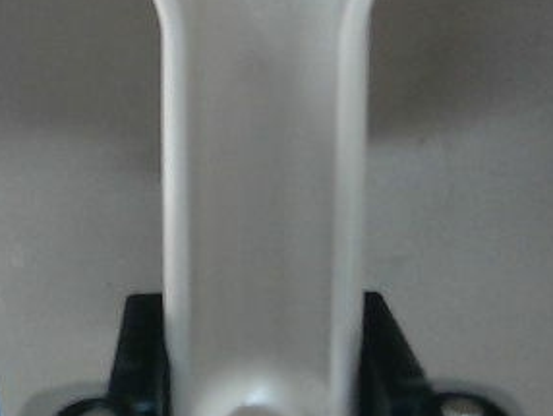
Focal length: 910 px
Q: How far does the spot at x=171, y=298 lie from the point of view of this shot?
a. 148 millimetres
b. 82 millimetres
A: a
Q: Quick check: how far is the spot at x=519, y=130 from the spot at x=171, y=298?
a. 64 millimetres
b. 108 millimetres
A: b
Q: depth of the spot at x=368, y=283
a. 24 millimetres
b. 234 millimetres
c. 51 millimetres
d. 109 millimetres
A: b
